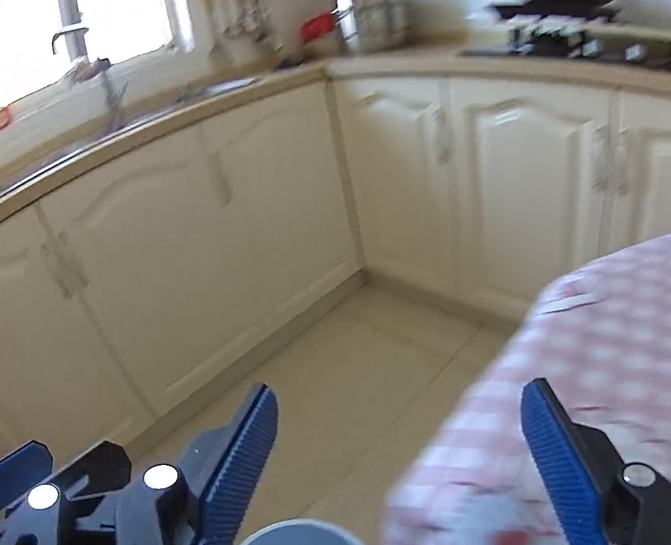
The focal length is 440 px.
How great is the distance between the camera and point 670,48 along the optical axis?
727 mm

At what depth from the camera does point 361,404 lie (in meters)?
1.143

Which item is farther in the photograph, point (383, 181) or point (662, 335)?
point (383, 181)

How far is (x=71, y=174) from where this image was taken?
807mm

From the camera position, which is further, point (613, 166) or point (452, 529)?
point (613, 166)

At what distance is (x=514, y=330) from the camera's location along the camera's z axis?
1202 mm

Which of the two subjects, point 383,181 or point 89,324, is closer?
point 89,324

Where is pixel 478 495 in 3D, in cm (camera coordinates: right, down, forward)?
(6.3, 10.2, 17.4)

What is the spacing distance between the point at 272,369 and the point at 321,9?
153.4 cm

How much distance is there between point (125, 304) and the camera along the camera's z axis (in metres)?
0.985

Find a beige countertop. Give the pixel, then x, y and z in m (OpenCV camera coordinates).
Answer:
[535,66], at (0.397, -0.428, 0.759)

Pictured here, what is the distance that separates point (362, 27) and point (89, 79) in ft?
3.076

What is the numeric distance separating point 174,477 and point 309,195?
4.132 ft

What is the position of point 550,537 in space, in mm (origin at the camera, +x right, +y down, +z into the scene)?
(88, 115, 145)

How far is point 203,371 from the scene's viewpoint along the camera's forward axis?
3.949 ft

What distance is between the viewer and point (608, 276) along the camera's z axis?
280mm

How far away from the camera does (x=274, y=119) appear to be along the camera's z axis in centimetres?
113.7

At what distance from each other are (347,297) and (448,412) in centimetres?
62.2
